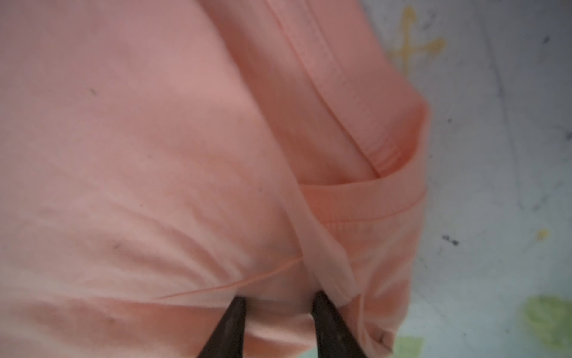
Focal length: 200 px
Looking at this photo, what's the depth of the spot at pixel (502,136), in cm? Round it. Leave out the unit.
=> 8
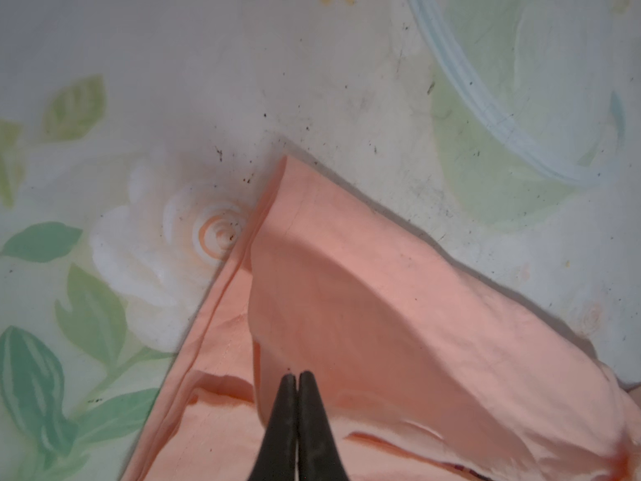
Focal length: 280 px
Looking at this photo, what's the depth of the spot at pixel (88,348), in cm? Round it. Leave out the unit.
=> 12
